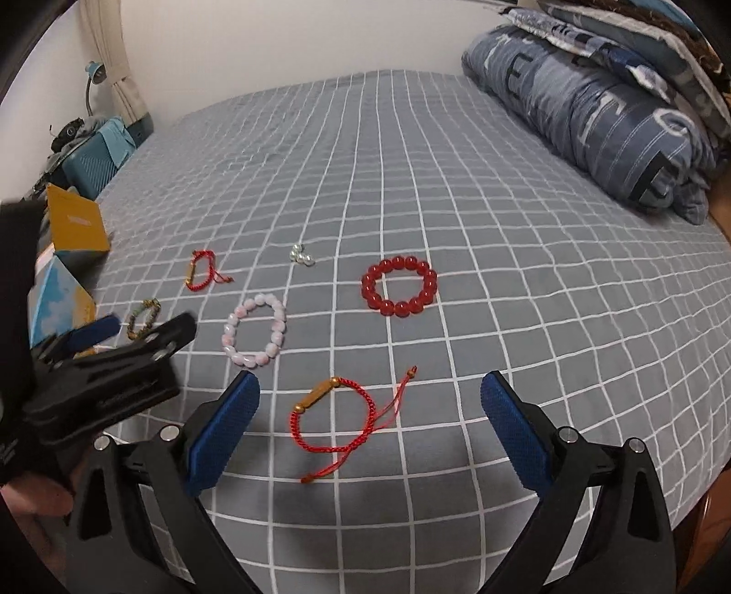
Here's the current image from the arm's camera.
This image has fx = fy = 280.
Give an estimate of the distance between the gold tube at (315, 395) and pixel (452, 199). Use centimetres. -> 31.3 centimetres.
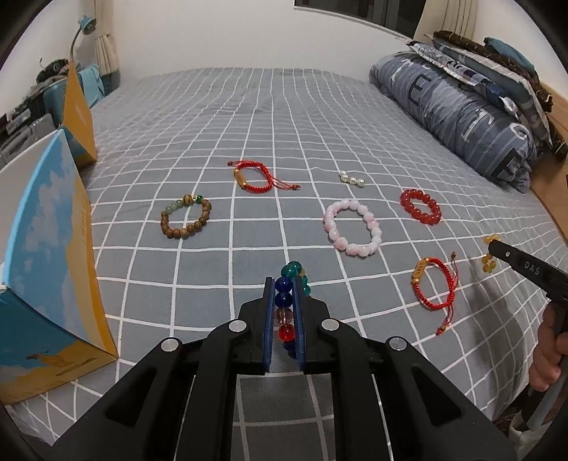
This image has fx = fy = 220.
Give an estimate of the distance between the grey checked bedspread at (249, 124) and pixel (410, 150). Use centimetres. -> 40.2 centimetres.
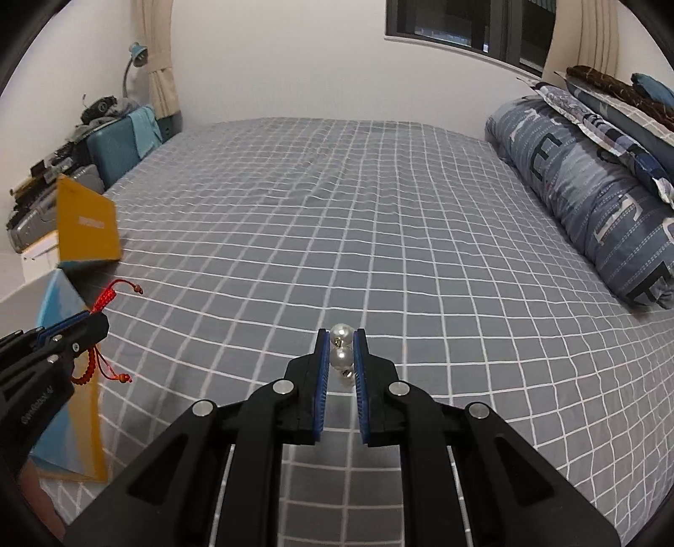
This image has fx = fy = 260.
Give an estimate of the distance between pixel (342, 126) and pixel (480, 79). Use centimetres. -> 61.8 centimetres.
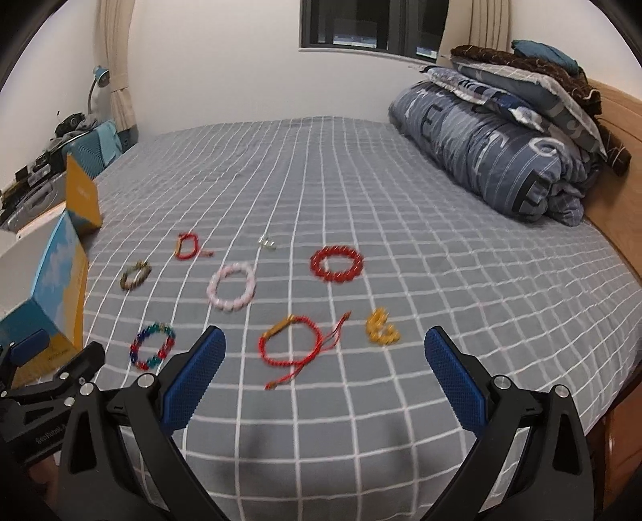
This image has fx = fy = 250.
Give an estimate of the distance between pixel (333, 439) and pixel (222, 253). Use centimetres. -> 29.9 centimetres.
